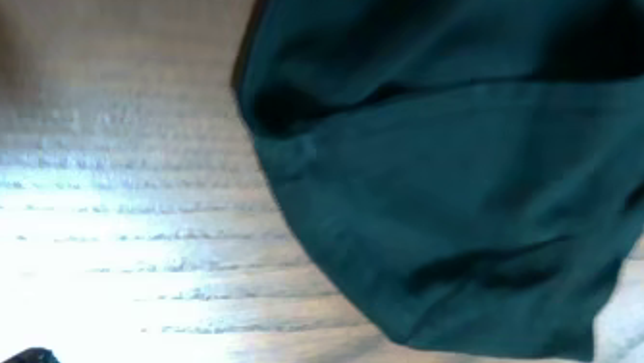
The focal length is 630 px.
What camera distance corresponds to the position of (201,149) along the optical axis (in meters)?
0.156

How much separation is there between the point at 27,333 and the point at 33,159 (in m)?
0.042

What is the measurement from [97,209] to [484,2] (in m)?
0.118

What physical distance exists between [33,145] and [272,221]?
0.061m

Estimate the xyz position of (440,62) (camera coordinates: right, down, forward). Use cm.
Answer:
(3.4, -3.4, 17.5)

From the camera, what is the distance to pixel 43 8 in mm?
132

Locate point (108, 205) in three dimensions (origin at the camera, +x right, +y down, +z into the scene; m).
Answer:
(-0.050, 0.006, 0.150)

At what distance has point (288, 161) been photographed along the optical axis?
0.540 feet

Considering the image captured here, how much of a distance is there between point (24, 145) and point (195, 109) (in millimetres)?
38

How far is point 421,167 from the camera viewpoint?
7.22 inches

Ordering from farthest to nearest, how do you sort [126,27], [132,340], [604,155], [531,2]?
[604,155] > [531,2] > [132,340] > [126,27]

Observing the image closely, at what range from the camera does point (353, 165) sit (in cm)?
17.4

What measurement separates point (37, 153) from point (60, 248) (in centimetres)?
2.3

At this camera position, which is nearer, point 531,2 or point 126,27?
point 126,27

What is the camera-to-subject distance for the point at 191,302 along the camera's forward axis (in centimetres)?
16.7

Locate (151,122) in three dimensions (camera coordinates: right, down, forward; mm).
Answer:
(-40, -14, 149)

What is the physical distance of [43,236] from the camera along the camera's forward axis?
0.480ft

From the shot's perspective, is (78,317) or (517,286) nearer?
(78,317)

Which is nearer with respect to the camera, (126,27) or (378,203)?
(126,27)

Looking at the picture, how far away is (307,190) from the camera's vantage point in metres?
0.170

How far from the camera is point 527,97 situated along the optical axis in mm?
190

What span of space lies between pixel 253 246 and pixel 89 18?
0.229 ft

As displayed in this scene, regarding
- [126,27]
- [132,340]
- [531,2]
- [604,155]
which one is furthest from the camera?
[604,155]
